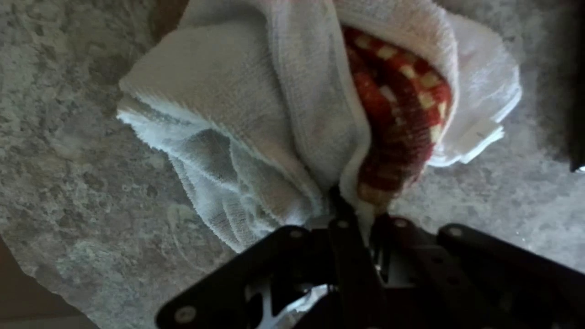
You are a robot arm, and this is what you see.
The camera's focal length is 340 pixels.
I want to know how far the spot at (x=558, y=209) is from the camera.
Answer:
250mm
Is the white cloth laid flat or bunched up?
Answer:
bunched up
How far into the scene is the stone-look tabletop seen at (x=91, y=183), counting from the camera?
Answer:
245mm
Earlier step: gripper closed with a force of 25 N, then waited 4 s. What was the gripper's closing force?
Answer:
25 N
How much distance lies between the stone-look tabletop seen at (x=91, y=183) and the spot at (x=11, y=181), point to point?
Answer:
59mm
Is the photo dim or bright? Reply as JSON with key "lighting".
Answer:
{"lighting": "dim"}
Are the camera and the spot at (x=29, y=41) less than 90mm apart? True or false?
Answer:
false
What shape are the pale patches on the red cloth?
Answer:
roughly square
